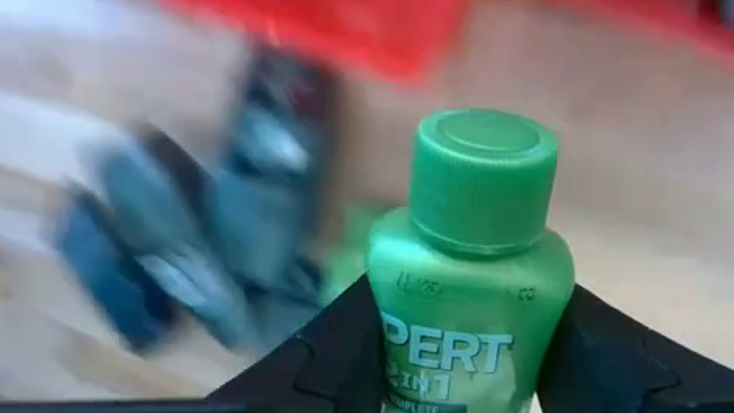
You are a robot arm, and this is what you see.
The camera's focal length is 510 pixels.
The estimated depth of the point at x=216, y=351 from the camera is 11 inches.
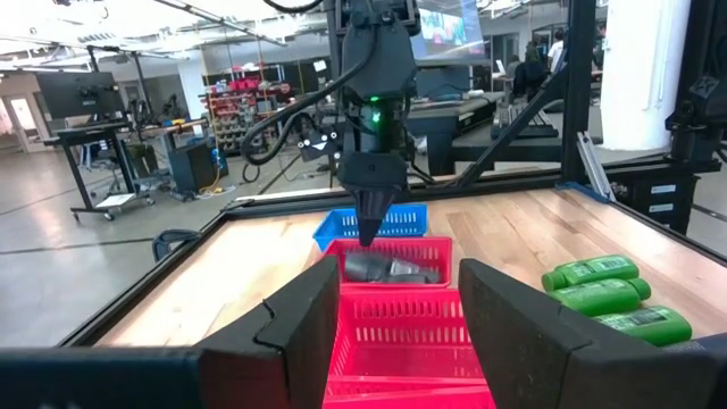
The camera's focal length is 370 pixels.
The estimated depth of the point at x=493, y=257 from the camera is 22 inches.
